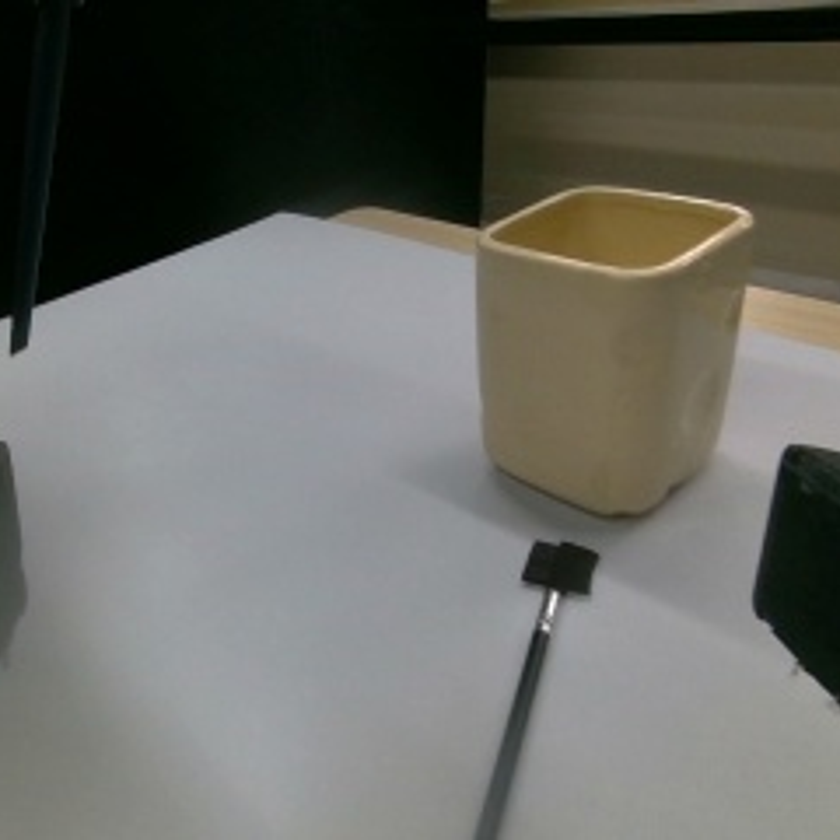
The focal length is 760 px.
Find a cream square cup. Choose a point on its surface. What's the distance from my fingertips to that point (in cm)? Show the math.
Where the fingertips would meet: pixel (377, 462), depth ≈ 11.2 cm
Cream square cup: pixel (610, 246), depth ≈ 33.1 cm
Ahead = object depth - fingertip depth = 33.1 - 11.2 = 21.9 cm
Right of the fingertips ≈ 11.9 cm
Down from the fingertips ≈ -8.1 cm
Total distance = sqrt(ahead^2 + right^2 + down^2) = sqrt(21.9^2 + 11.9^2 + (-8.1)^2) = 26.2 cm
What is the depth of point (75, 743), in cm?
25.5
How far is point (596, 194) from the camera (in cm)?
32.4
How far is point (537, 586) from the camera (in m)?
0.287
